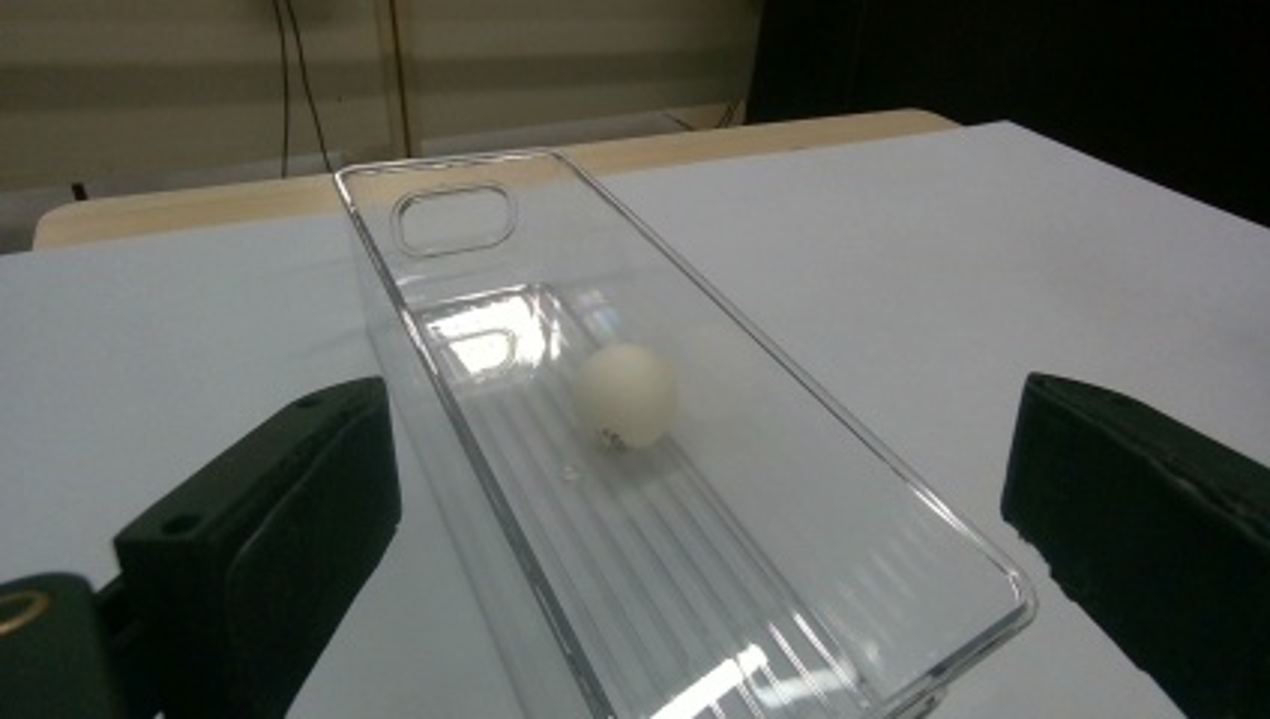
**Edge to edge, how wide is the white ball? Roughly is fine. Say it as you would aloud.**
thirty-eight millimetres

